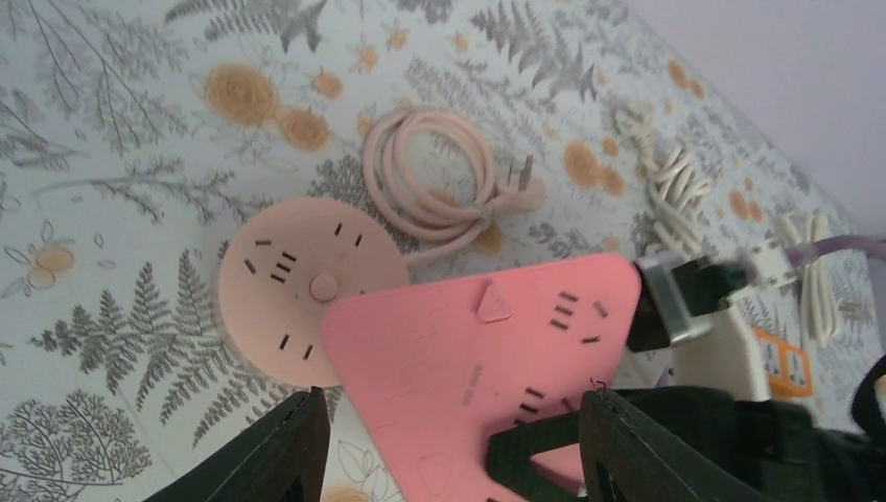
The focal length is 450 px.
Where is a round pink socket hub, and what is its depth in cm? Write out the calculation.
Pixel: (311, 255)
Opposite edges: (250, 362), (357, 209)
Size in the image = √((357 - 250)² + (362 - 209)²) = 187 px
Real size ≈ 9.8 cm
Depth = focal length × real size / size in the image = 450 × 9.8 / 187 = 23.6 cm
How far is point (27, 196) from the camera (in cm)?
20.6
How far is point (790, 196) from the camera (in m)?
0.65
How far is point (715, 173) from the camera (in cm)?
55.3
